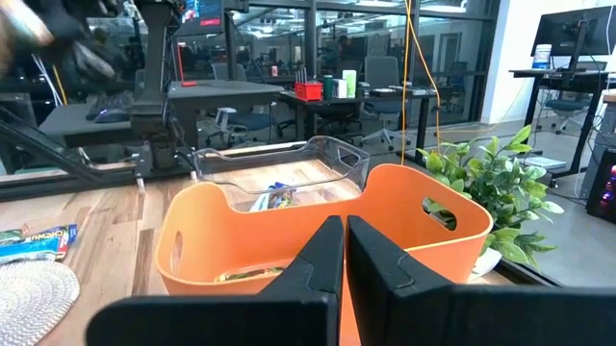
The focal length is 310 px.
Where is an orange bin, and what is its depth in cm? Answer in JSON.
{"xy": [218, 240], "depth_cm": 36.4}
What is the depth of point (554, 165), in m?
2.864
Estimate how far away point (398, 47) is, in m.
4.227
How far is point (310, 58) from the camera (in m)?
3.521
